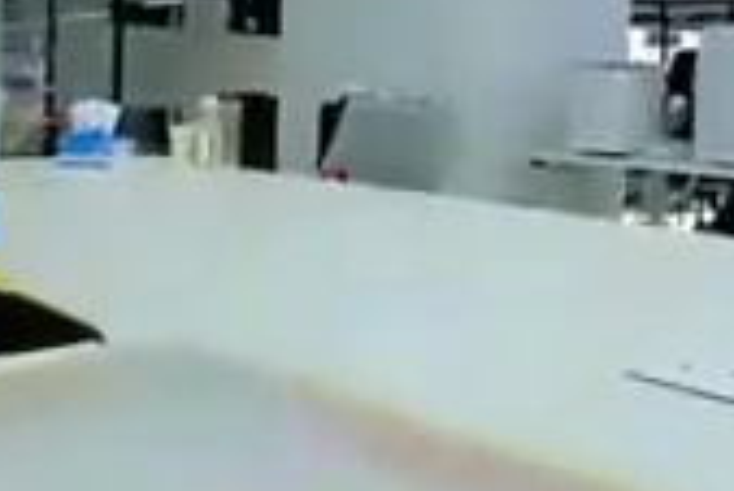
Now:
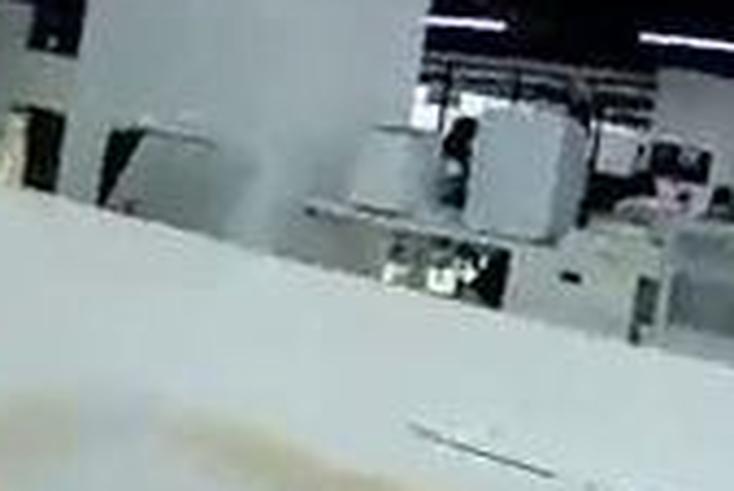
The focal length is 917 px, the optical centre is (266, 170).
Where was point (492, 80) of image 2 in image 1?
[709, 14]
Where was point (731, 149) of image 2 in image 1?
out of view
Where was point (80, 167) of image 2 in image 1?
[296, 144]
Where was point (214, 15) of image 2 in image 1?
out of view
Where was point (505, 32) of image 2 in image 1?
out of view
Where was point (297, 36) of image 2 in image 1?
out of view
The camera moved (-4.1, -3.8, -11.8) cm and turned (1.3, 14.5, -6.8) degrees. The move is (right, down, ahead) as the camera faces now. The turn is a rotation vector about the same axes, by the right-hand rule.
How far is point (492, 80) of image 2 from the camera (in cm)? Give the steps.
Same point in image 1: (709, 14)
Lens distortion: too large to triangulate
Depth by eye ≈ 600.0 cm
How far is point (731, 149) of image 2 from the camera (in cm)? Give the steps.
Same point in image 1: out of view, so can't triangulate
Depth by eye ≈ 607.8 cm
